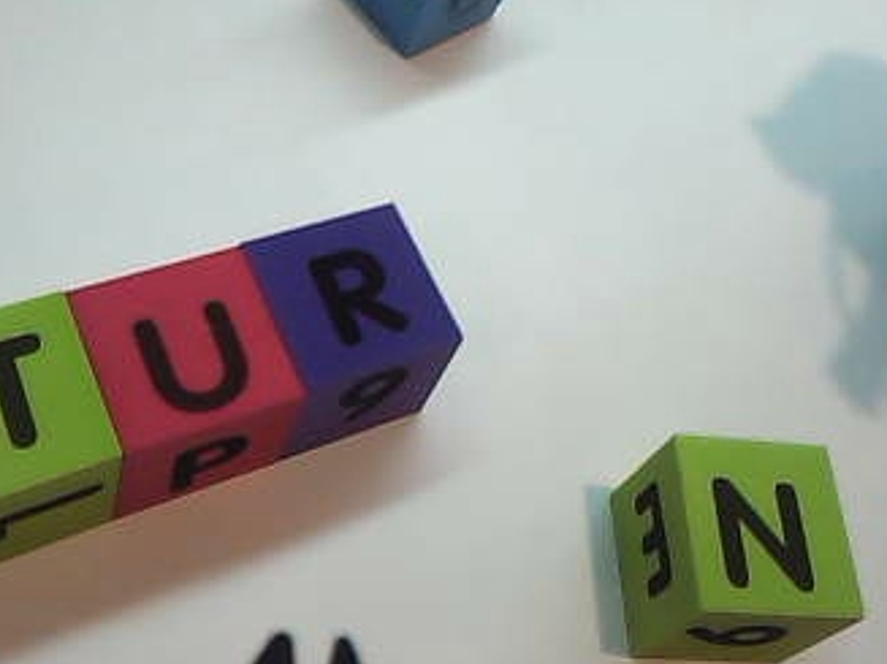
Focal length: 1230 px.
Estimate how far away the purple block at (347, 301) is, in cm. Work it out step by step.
Actual size ≈ 6.5 cm
Edge pixels: (327, 223), (380, 422)
Apparent size = √((380 - 327)² + (422 - 223)²) = 206 px
Distance from the camera = focal length × actual size / apparent size = 1230 × 6.5 / 206 = 38.8 cm
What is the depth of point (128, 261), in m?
0.403
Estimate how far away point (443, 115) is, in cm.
47.1
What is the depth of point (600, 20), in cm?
52.2
